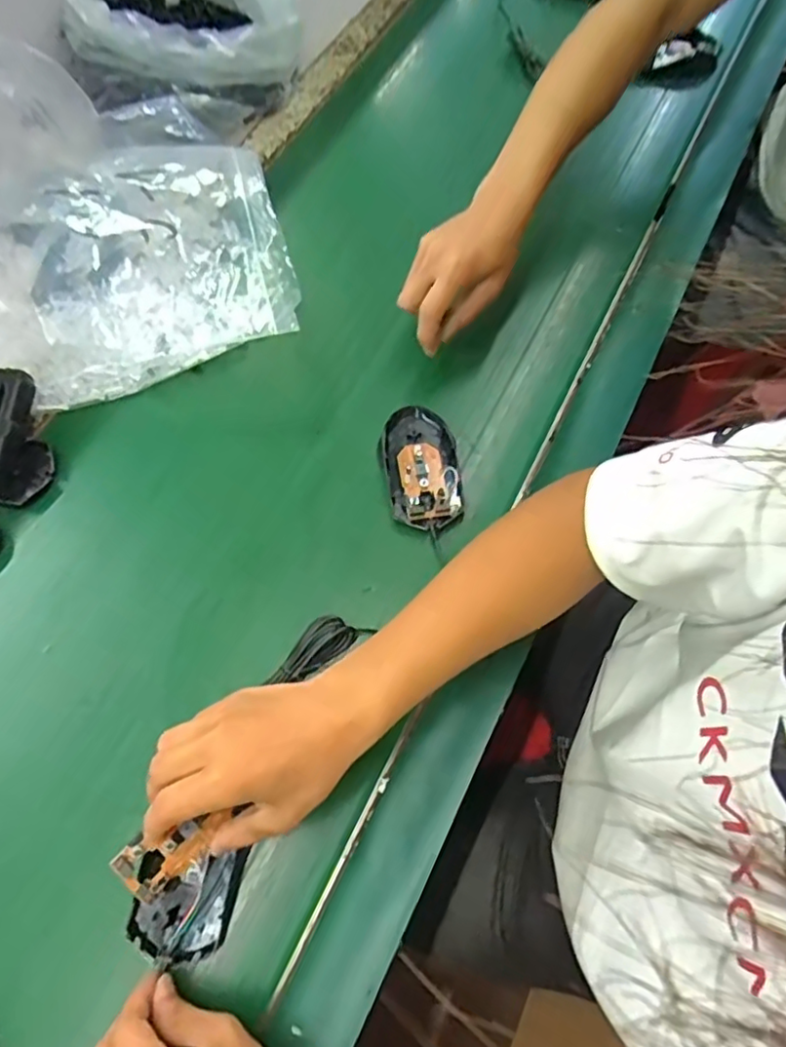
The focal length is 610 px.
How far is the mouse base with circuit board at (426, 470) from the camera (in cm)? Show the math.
Edge pixels: (410, 405), (431, 533)
True span ≈ 10.9 cm
Span in the image = √((431 - 410)² + (533 - 405)²) = 130 px
Depth = focal length · true span / span in the image = 610 · 10.9 / 130 = 51.1 cm
